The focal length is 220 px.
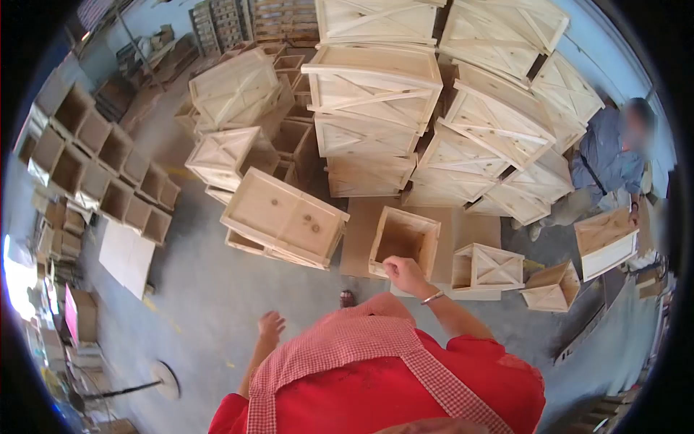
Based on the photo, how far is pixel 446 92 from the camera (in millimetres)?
743

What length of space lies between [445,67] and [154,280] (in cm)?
219.2

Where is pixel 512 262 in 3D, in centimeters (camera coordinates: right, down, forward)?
(99.1, 24.4, 100.5)

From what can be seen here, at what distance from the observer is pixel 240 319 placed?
4.239 feet

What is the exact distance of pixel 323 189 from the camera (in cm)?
158.2

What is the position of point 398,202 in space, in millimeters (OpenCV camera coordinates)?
(352, -120, 1391)

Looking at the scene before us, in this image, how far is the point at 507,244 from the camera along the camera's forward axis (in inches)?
51.35

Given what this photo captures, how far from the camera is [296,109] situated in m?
1.408

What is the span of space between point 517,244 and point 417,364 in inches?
65.48

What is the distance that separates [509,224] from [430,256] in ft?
3.389

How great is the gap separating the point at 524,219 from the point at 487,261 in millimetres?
424

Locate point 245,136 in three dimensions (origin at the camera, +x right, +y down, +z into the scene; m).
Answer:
(-0.440, -0.381, 0.883)

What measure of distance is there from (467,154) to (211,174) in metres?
1.162

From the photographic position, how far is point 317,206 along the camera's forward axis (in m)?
0.807

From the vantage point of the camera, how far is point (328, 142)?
928 millimetres

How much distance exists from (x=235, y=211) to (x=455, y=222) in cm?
121.3

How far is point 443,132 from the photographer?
726mm

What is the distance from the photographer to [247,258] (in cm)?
137.4
